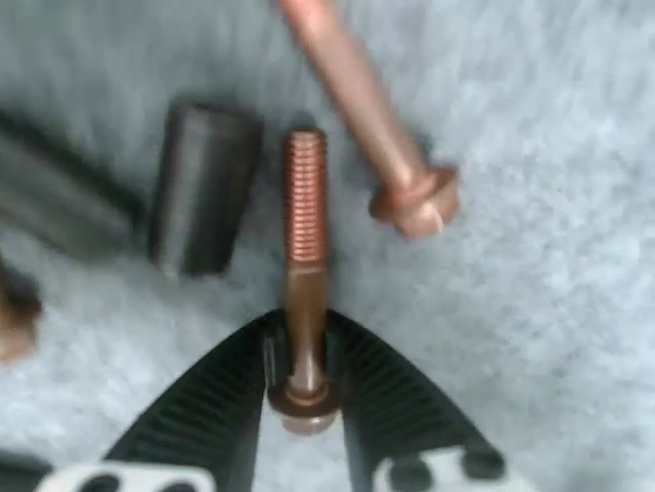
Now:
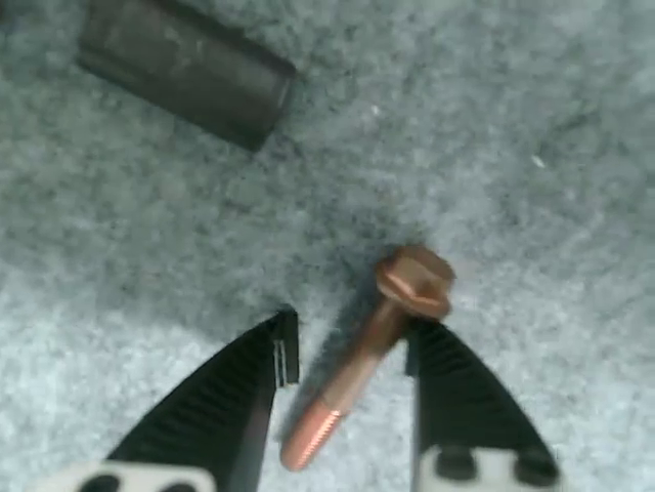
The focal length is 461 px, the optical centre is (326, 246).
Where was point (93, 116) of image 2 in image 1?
out of view
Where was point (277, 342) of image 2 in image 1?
on the gripper
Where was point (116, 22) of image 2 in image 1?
out of view
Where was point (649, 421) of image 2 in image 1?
out of view
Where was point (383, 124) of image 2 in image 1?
hidden
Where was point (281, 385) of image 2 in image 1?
on the gripper
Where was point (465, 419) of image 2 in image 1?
on the gripper
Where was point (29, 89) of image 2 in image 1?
out of view
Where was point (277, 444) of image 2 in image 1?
out of view
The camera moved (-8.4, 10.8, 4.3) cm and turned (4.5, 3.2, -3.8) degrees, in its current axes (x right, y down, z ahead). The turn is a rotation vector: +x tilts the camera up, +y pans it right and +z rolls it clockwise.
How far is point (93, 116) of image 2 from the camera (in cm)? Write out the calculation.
Same point in image 1: out of view, so can't triangulate
Depth ≈ 9.4 cm
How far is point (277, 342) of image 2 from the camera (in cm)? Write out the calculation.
Same point in image 1: it moves with the camera, so can't triangulate
Depth ≈ 11.7 cm
